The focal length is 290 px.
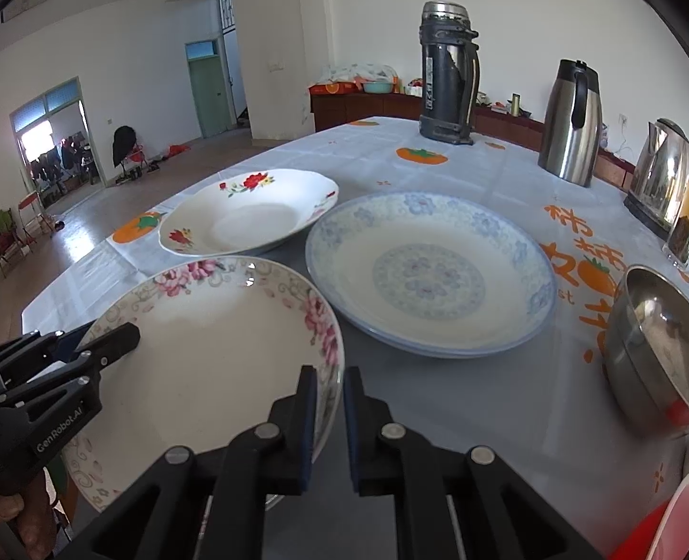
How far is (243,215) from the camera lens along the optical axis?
0.293m

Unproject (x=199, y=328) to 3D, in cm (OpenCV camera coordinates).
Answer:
(-9.1, 3.0, 16.7)

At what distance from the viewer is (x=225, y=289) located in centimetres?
18.4

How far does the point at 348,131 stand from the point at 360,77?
2.197m

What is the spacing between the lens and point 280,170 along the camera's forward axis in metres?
0.323

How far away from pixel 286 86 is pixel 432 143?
3287 mm

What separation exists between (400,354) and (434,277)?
0.071 meters

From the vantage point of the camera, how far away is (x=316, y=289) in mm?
155

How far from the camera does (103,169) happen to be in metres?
3.392

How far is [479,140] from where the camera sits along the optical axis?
595 mm

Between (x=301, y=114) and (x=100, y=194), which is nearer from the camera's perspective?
(x=301, y=114)

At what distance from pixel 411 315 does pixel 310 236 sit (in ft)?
0.276

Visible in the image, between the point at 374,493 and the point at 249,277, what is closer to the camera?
the point at 374,493

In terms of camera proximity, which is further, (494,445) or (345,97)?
(345,97)

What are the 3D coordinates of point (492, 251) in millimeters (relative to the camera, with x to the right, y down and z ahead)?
(122, -25, 218)

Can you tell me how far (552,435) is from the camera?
111 millimetres

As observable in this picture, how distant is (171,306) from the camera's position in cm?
17.7

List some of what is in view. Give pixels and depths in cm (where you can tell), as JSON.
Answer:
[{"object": "blue-patterned plate", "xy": [430, 271], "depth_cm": 21.0}, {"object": "steel bowl", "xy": [664, 347]}, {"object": "red-and-white container", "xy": [669, 537]}]
